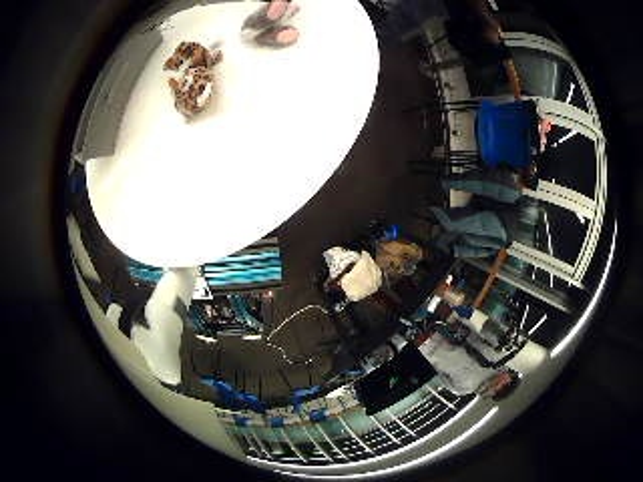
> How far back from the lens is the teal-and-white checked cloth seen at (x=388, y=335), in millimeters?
Not visible
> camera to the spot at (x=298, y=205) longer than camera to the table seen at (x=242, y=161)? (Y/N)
Y
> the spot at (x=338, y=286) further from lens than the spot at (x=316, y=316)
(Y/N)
N
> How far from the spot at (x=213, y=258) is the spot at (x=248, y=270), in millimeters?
126
